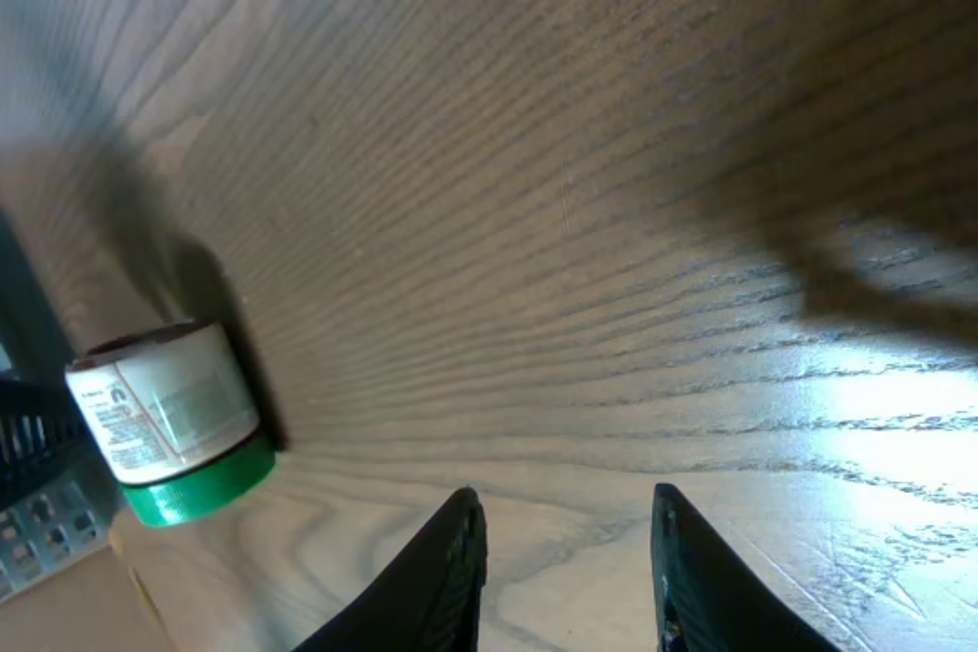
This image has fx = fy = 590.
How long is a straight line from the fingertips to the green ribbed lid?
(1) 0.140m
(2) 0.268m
2
